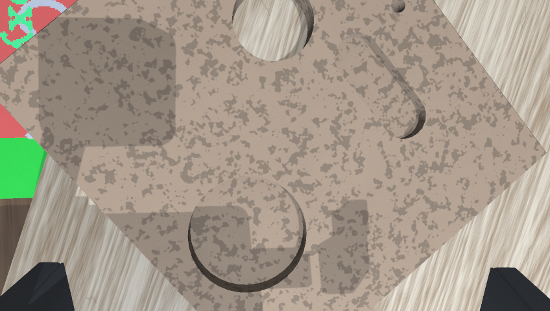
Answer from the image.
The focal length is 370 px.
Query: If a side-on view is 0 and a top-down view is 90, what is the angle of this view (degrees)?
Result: 83
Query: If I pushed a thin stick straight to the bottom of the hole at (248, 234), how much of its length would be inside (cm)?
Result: 0.8
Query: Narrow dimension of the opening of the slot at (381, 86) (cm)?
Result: 2.0
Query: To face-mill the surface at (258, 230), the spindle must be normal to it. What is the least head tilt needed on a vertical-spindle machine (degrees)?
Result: 0
